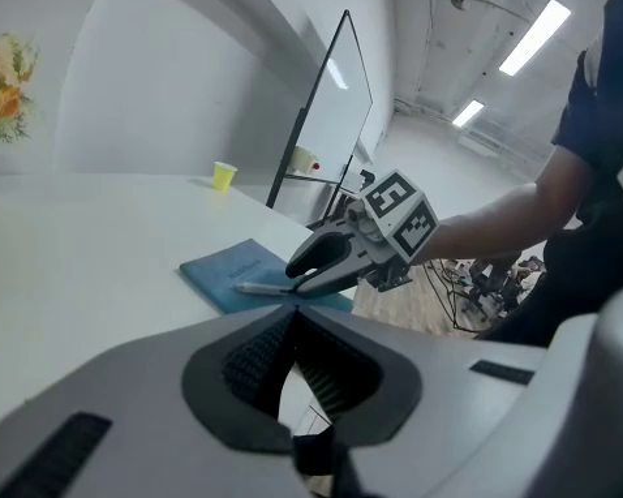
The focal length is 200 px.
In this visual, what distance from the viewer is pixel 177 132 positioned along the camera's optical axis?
1.867 feet

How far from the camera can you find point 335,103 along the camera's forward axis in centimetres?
95.6

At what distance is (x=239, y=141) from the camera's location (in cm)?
87.8

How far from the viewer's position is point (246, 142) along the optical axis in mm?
934

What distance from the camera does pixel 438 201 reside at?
4634 mm

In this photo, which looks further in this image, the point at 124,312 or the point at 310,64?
the point at 310,64

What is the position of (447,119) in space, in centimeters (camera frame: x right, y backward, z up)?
(336.4, -357.1, 291.7)

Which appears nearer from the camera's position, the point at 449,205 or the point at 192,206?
the point at 192,206

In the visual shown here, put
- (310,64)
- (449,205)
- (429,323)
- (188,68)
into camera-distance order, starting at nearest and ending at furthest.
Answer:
(188,68) → (310,64) → (429,323) → (449,205)

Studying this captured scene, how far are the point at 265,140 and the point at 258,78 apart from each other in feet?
1.22

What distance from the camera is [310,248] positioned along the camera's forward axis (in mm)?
280

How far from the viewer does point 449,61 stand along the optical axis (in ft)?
6.42

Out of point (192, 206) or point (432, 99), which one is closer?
point (192, 206)

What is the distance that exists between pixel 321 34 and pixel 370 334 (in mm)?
1310

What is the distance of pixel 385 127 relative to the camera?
13.601ft

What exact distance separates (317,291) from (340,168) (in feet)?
5.59

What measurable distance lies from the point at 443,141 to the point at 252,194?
5.41 m

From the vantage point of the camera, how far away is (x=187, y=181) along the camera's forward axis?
19.61 inches

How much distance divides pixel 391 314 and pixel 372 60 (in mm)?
2619

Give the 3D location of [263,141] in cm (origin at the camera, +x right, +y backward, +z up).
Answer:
(-28.5, -104.5, 64.8)

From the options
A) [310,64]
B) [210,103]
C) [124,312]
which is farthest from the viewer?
[310,64]

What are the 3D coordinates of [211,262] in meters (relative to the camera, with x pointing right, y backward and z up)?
(-0.140, -0.259, -0.023)

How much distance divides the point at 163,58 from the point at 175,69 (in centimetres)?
6.2
